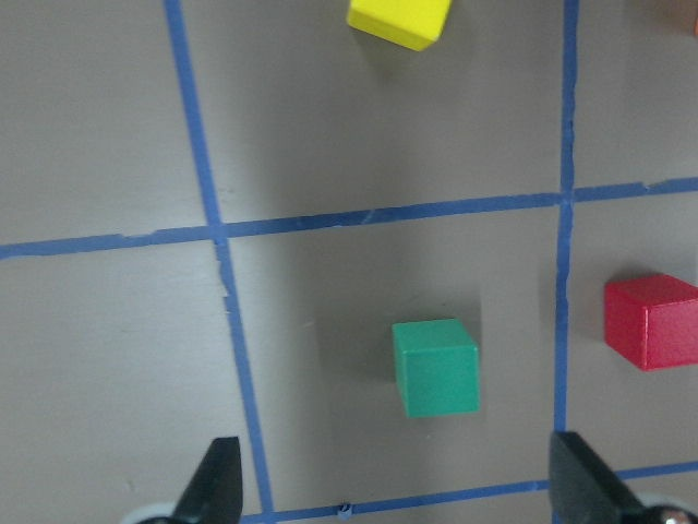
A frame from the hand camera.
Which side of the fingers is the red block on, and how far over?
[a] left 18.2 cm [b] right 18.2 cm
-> b
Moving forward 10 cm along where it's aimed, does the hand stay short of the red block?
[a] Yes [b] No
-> a
